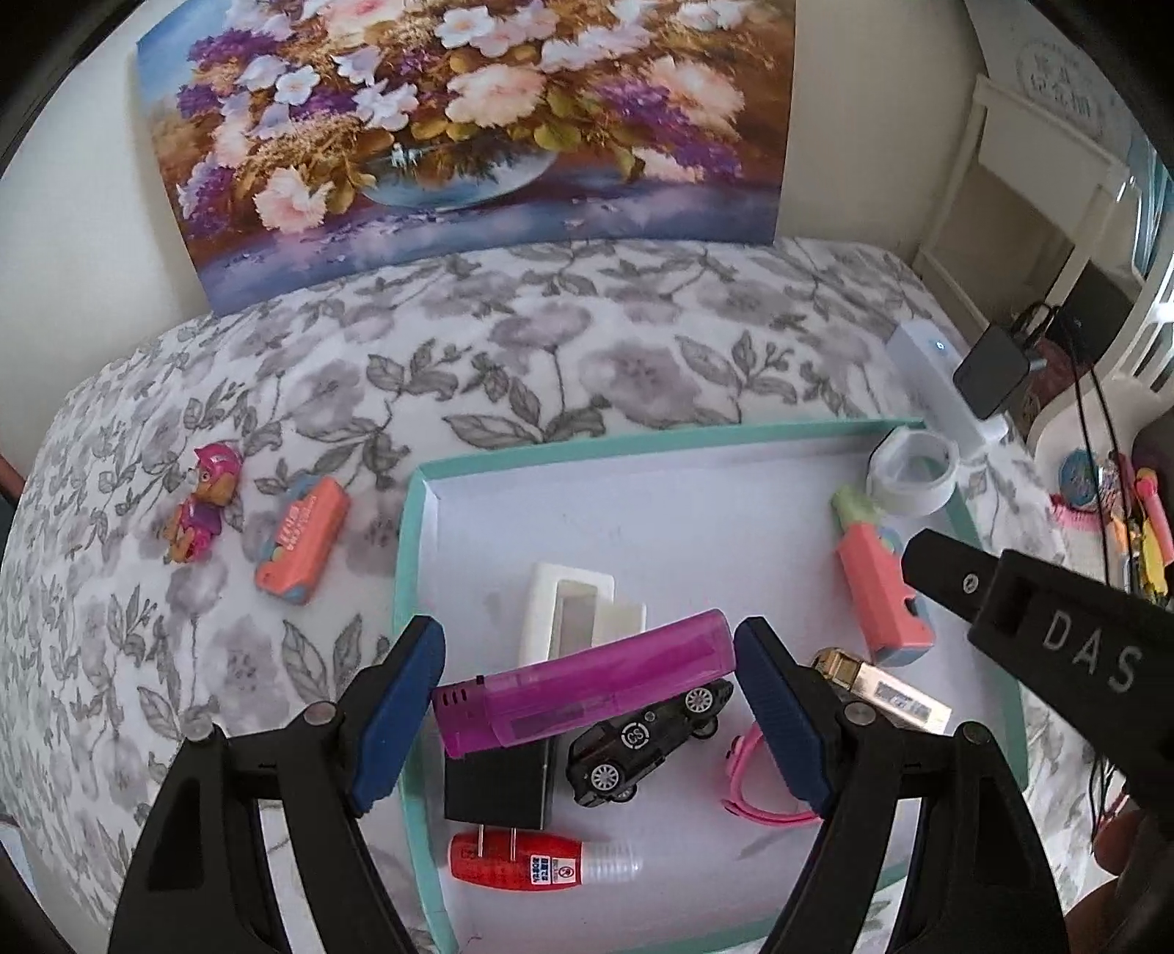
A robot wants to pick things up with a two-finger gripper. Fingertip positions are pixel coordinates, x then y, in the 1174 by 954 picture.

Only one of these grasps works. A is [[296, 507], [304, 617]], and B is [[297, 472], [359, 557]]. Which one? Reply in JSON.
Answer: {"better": "B", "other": "finger_hits_object"}

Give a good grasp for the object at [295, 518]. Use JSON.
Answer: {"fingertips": [[264, 535], [346, 577]]}

